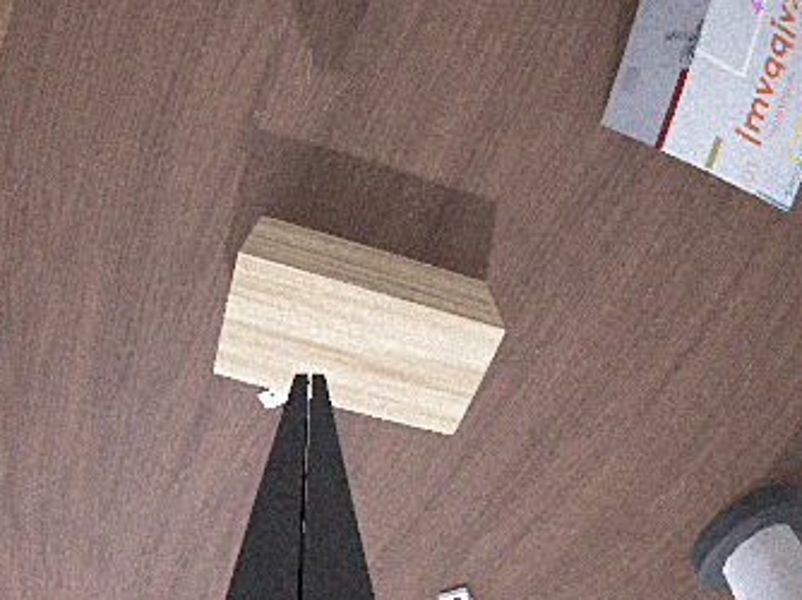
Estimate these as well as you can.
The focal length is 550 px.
(1) How far left or right should I steer the arm to line up with the box at pixel (743,20), in inches? Return JSON. Positive means left.
Solution: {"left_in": -5}
(2) In this image, is point (577,114) less than 9 inches from the tips of the fingers? Return JSON.
Solution: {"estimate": true}
(3) Along the line the hand is pointing, how far ahead of the fingertips does the box at pixel (743,20) lie, in inches? Return JSON.
Solution: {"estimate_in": 2}
(4) gripper axis vs the block at pixel (356,325): inside 1.7 inches? Return JSON.
Solution: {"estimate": true}
(5) Tell me the sideways offset of point (553,334) relative to the end effector. (in inches) Return JSON. Positive means left.
Solution: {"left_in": -4}
